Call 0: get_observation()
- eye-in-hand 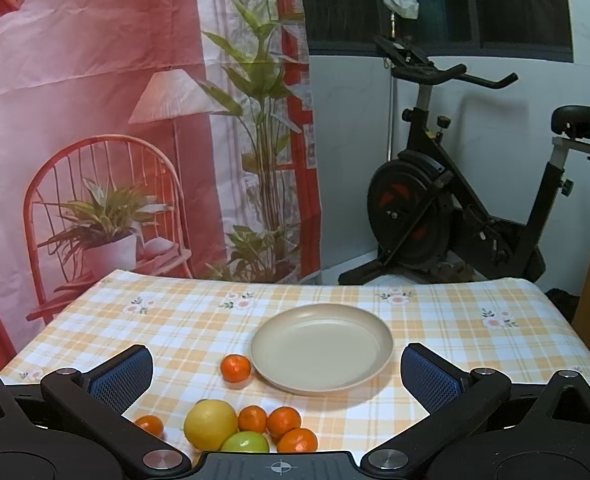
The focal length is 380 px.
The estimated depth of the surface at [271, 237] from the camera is 119.8 centimetres.
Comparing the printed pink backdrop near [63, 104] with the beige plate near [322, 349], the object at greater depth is the printed pink backdrop.
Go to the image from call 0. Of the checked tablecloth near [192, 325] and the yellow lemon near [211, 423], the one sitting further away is the checked tablecloth.
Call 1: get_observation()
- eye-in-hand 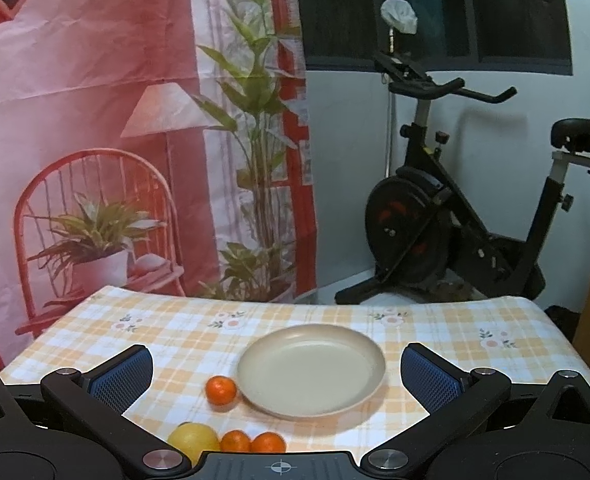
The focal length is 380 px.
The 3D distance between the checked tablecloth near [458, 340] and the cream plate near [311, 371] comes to 23.4 centimetres.
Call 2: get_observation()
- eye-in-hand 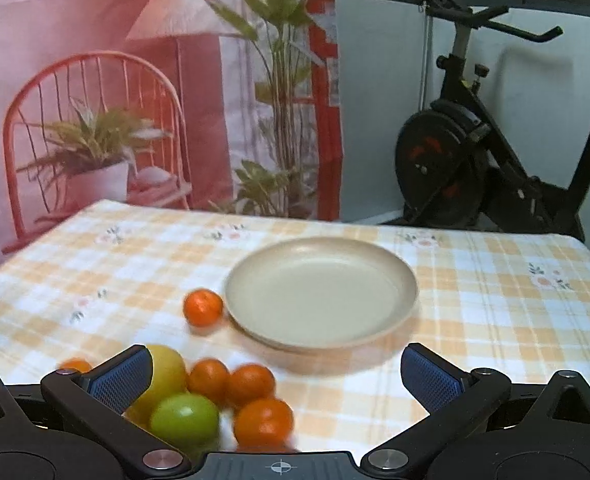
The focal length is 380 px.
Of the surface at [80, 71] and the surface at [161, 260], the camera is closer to the surface at [161, 260].
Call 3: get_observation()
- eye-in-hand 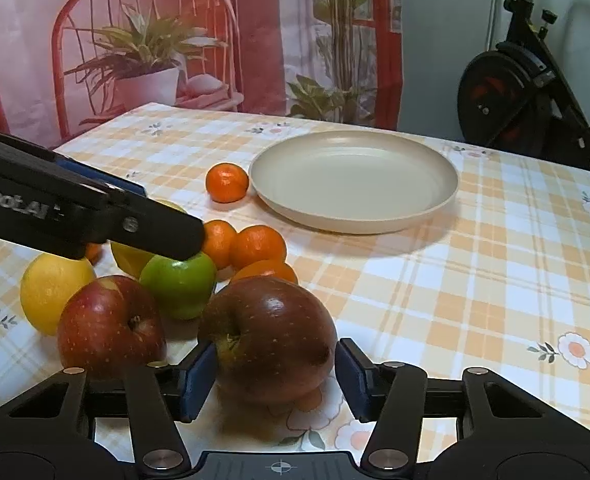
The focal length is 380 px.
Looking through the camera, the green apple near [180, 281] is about 22.2 centimetres away.
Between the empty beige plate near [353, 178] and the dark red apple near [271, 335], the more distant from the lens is the empty beige plate.
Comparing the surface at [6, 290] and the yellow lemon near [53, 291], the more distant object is the surface at [6, 290].
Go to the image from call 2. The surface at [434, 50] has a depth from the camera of 152.7 centimetres.
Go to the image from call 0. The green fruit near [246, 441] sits 34.0 centimetres from the camera.
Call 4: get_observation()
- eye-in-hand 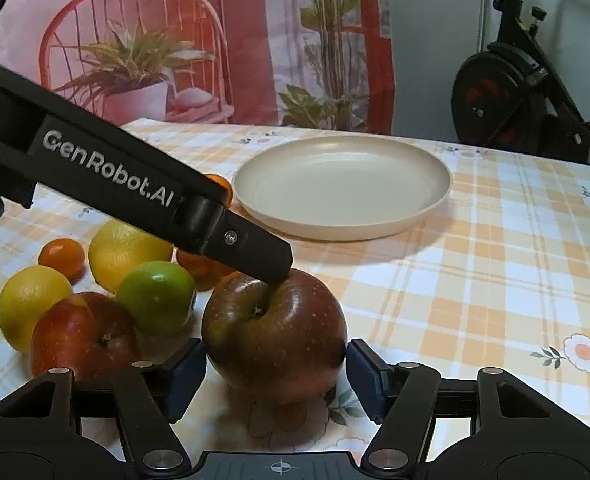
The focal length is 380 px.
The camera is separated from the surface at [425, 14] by 125.4 centimetres.
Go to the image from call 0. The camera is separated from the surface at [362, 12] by 173.6 centimetres.
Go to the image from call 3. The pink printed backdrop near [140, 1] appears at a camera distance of 62.9 centimetres.
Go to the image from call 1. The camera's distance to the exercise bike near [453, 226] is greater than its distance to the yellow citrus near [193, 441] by 104.0 centimetres.
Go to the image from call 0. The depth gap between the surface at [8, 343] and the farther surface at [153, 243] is 24.4 centimetres.
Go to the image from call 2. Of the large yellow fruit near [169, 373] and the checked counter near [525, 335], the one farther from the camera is the checked counter.
